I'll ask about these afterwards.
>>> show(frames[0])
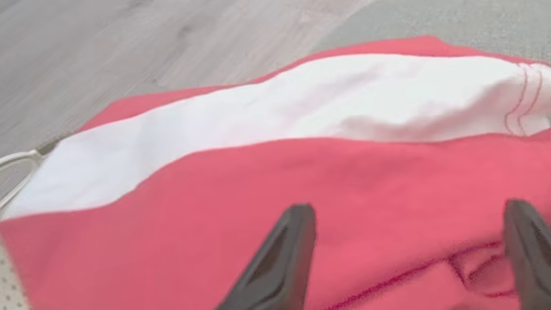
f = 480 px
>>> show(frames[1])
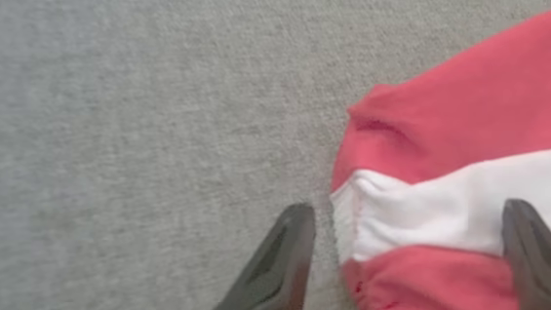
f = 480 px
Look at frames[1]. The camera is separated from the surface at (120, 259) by 11.9 centimetres.
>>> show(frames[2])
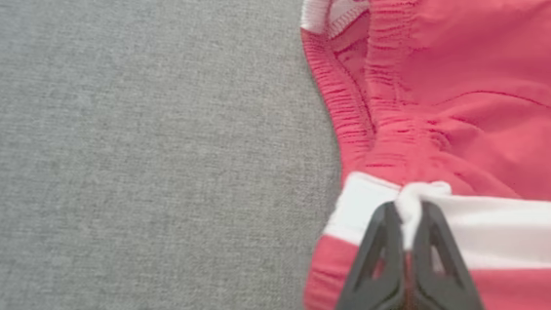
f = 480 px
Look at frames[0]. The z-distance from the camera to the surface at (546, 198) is 12.5 centimetres.
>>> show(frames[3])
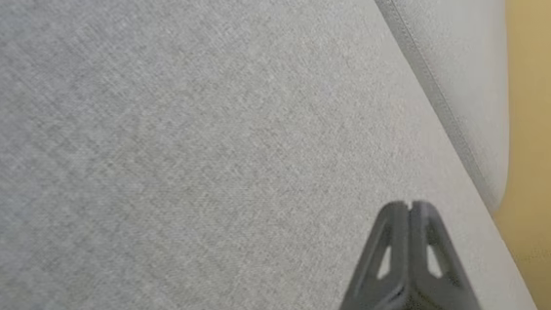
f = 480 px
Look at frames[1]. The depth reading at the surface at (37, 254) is 11.7 centimetres.
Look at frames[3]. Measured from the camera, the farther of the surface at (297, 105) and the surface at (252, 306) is the surface at (297, 105).
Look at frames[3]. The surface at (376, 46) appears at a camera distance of 36.1 centimetres.
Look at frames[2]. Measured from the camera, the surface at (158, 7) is 24.6 centimetres away.
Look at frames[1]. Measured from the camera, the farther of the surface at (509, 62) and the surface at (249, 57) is the surface at (249, 57).
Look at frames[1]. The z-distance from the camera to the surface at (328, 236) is 12.9 centimetres.
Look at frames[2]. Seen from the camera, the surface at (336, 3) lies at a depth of 22.1 centimetres.
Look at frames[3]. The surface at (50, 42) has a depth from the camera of 16.4 centimetres.
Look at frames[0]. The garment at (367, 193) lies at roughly 13.8 centimetres from the camera.
